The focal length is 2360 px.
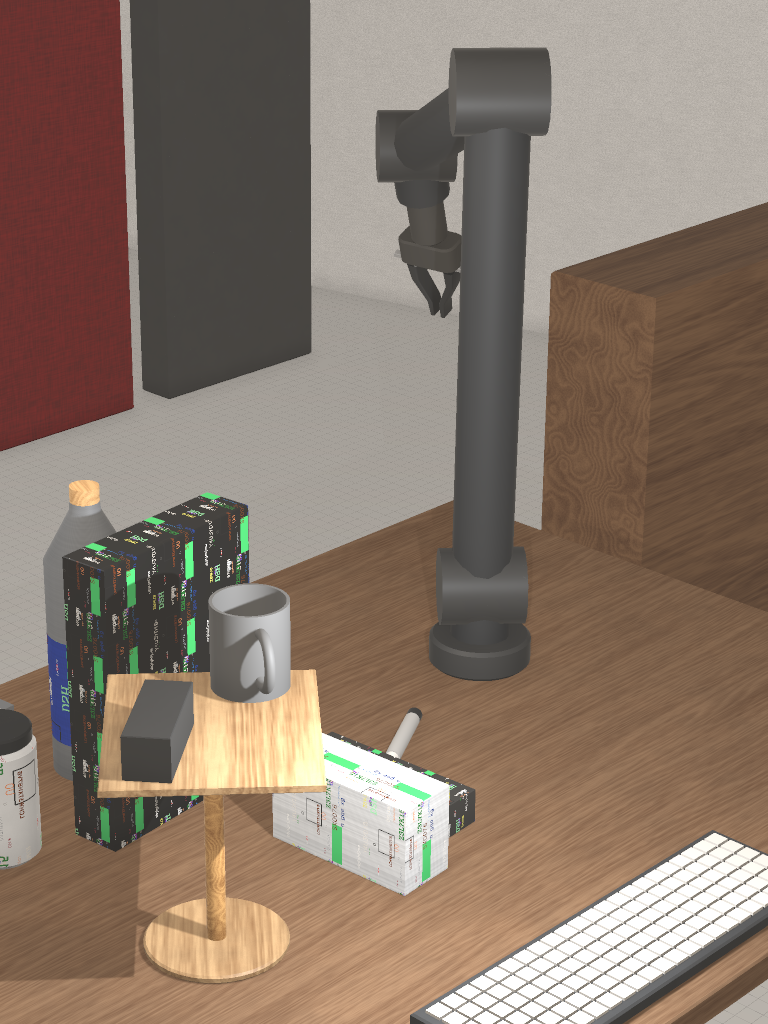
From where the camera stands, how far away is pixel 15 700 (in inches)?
101.48

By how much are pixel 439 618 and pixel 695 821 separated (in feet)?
1.407

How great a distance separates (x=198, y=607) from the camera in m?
2.295

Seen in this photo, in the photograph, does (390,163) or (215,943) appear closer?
(215,943)

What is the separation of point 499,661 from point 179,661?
46.4cm

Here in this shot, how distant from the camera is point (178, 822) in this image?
2339 mm

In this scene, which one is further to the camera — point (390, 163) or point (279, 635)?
point (390, 163)

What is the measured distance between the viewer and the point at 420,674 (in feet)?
8.675

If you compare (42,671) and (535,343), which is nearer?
(42,671)

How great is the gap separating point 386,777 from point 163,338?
3106mm

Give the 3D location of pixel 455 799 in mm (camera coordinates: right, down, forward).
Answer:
(70, 282, 2311)

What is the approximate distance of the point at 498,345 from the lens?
2.476 m

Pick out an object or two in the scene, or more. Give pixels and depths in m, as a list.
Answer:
- mug [249,643]: 2.074 m
- box [370,818]: 2.215 m

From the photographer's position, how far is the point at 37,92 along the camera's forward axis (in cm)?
478.9

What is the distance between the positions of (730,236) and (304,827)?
1.614 m

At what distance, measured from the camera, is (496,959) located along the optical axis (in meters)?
2.121

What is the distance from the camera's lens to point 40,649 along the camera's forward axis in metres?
4.114

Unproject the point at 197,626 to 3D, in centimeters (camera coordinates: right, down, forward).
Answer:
(-18.2, 11.2, 230.1)
